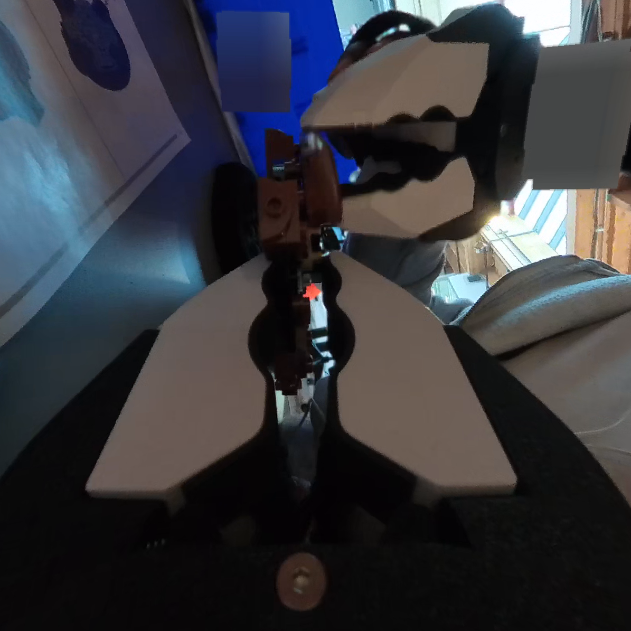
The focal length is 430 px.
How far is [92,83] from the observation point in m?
0.168

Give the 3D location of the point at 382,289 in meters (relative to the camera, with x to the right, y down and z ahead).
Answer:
(0.017, -0.007, 0.108)

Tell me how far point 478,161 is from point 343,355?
0.464 feet

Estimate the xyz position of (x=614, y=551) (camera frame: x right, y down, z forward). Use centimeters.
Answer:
(3.9, 3.0, 5.9)

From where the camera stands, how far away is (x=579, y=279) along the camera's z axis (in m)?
0.398

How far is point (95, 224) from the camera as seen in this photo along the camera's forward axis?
0.153m

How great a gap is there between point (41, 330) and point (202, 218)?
0.154m

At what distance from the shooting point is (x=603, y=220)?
415.0 centimetres

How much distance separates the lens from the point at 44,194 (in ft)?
0.427

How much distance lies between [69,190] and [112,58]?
0.092 metres

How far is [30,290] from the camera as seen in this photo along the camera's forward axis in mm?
118

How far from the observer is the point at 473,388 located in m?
0.082

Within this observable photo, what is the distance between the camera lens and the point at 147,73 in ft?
0.735

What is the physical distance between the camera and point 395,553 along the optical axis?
0.055 metres

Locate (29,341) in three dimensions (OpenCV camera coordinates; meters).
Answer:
(-0.079, 0.007, 0.115)
